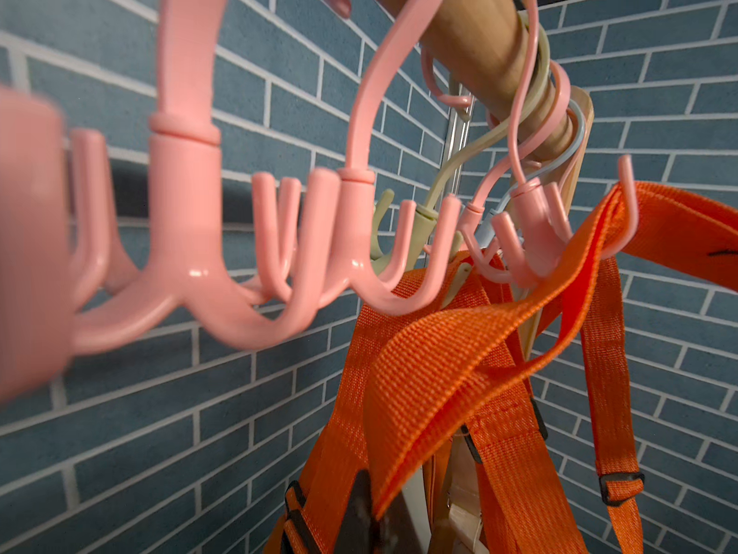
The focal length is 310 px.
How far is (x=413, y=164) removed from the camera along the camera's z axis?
53.2 centimetres

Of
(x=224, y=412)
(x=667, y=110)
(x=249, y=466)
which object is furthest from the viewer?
(x=667, y=110)

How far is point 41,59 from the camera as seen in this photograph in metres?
0.181

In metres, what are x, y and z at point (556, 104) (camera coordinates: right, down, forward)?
(0.095, -0.081, 0.160)

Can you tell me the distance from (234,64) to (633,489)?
438 mm

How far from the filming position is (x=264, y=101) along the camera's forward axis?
29.2cm

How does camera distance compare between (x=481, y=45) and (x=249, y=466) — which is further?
(x=249, y=466)

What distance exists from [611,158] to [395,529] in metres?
0.609

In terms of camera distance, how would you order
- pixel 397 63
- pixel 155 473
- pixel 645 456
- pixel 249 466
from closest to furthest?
pixel 397 63 → pixel 155 473 → pixel 249 466 → pixel 645 456

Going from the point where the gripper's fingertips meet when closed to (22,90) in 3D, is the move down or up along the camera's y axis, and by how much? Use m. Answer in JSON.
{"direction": "up", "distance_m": 0.150}

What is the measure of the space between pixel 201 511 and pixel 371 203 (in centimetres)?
39.9

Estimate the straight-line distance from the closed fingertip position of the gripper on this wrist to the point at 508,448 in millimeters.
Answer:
123

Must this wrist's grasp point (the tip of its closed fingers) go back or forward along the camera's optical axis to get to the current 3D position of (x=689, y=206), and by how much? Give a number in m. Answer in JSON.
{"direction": "forward", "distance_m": 0.032}

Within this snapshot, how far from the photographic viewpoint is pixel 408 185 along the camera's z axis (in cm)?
53.7

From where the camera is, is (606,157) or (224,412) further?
(606,157)

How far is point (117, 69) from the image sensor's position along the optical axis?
0.678ft

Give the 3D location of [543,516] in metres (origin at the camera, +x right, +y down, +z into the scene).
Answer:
(0.101, 0.130, 0.171)

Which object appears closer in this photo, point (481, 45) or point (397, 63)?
point (397, 63)

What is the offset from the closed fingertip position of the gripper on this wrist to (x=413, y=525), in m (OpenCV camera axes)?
(0.008, -0.004, -0.026)

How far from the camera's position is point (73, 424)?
0.219m

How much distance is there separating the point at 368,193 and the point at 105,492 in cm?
32.5

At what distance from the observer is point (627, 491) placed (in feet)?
0.722

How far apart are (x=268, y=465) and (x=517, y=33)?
0.468m

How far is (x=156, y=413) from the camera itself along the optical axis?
27.0 centimetres

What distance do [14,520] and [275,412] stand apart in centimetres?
22.6

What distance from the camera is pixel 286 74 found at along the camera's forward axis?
11.92 inches

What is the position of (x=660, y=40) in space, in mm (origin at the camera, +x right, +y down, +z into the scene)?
(412, -311, 452)
